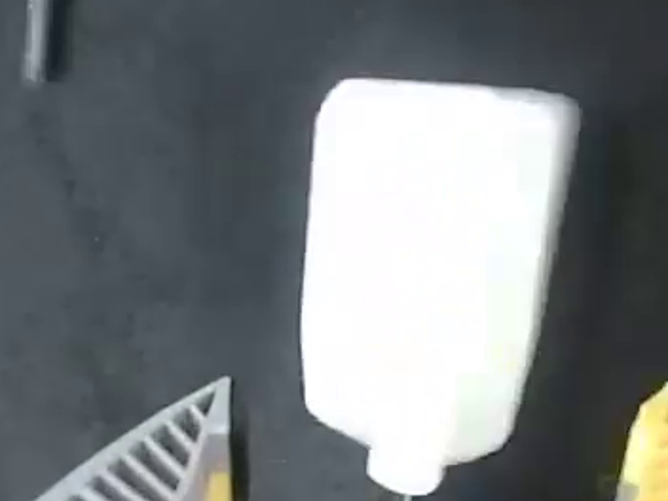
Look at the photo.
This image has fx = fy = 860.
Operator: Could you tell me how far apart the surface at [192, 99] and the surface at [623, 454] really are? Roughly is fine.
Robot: About 3 inches
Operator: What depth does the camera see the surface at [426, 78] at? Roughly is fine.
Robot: About 5 inches
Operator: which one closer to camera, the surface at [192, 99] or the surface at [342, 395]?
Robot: The surface at [342, 395]
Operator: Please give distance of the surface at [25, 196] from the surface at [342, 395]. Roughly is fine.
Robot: About 3 inches
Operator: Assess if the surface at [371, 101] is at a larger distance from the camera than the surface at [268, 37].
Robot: No
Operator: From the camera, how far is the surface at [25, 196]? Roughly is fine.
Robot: About 6 inches
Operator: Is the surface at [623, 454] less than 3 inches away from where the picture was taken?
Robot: No
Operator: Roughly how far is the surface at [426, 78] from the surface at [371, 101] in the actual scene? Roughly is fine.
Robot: About 1 inch
